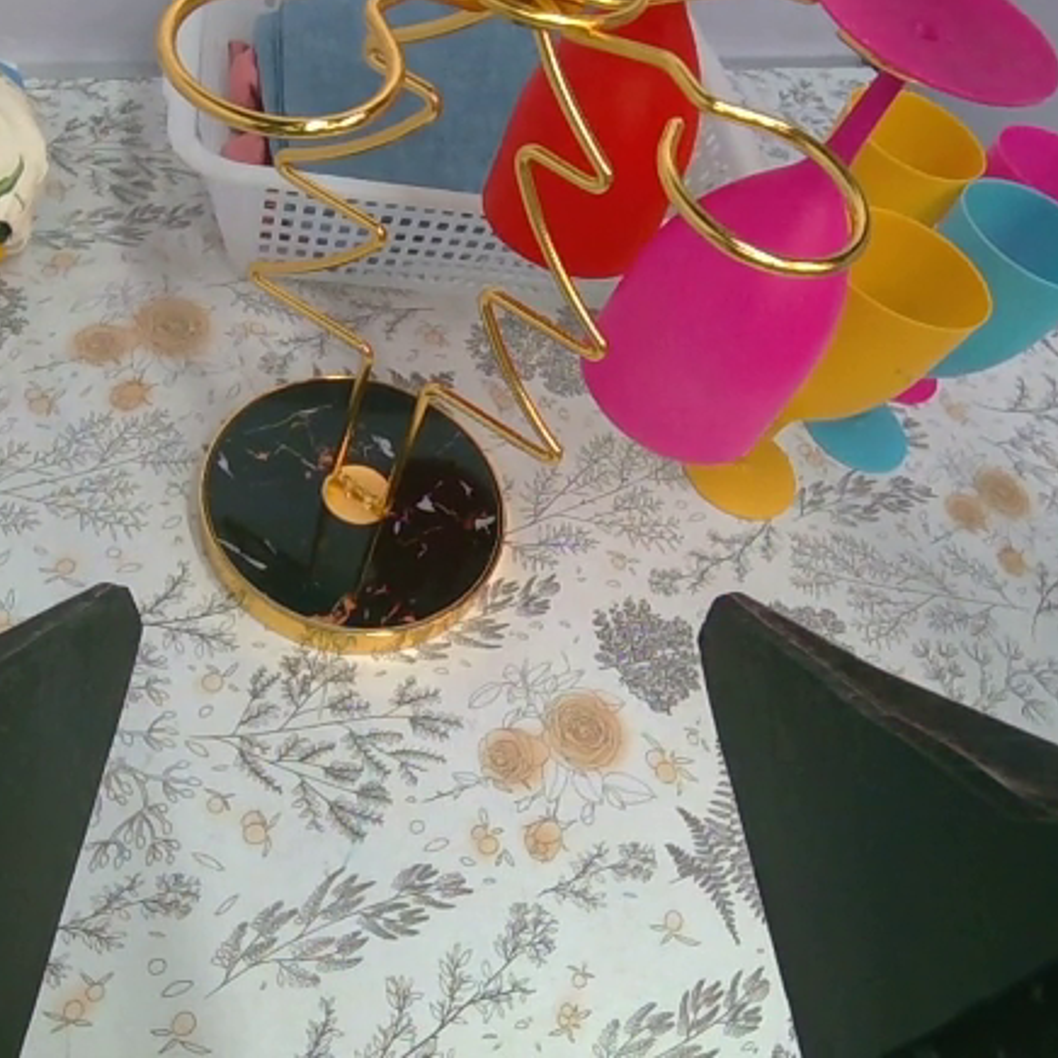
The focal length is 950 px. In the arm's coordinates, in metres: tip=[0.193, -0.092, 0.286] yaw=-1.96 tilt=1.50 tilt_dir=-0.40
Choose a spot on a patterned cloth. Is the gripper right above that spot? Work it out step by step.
Patterned cloth: at (464, 845)
Spot straight below the gripper: (266, 941)
Offset right in the image ≈ 0.082 m
Offset up in the image ≈ 0.041 m
Image right, in the arm's axes = (cos(yaw), sin(yaw)) = (cos(-1.96), sin(-1.96)) = (-0.379, -0.925)
Image up, in the arm's axes = (-sin(yaw), cos(yaw)) = (0.925, -0.379)
Move = offset right · image right + offset up · image up = 0.082 · (-0.379, -0.925) + 0.041 · (0.925, -0.379) = (0.007, -0.091) m
Target = tip + move = (0.193, -0.092) + (0.007, -0.091) = (0.200, -0.183) m
Length of the move = √(0.007² + (-0.091)²) = 0.091 m
Lined up (within 0.02 m)? 0.091 ≥ 0.02, so no
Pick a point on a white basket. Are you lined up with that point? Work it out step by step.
White basket: at (438, 246)
Spot straight below the gripper: (266, 941)
Offset right in the image ≈ 0.056 m
Offset up in the image ≈ 0.353 m
Image right, in the arm's axes = (cos(yaw), sin(yaw)) = (cos(-1.96), sin(-1.96)) = (-0.379, -0.925)
Image up, in the arm's axes = (-sin(yaw), cos(yaw)) = (0.925, -0.379)
Move = offset right · image right + offset up · image up = 0.056 · (-0.379, -0.925) + 0.353 · (0.925, -0.379) = (0.305, -0.186) m
Target = tip + move = (0.193, -0.092) + (0.305, -0.186) = (0.498, -0.278) m
Length of the move = √(0.305² + (-0.186)²) = 0.357 m
Lined up (within 0.02 m)? 0.357 ≥ 0.02, so no
